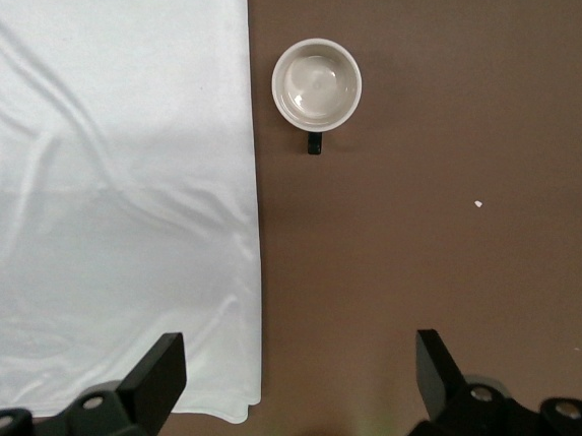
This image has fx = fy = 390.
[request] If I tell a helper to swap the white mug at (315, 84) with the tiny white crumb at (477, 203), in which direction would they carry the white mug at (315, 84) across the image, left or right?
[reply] right
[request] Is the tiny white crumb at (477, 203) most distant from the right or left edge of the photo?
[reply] left
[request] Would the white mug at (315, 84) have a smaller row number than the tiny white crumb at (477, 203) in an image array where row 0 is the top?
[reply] yes
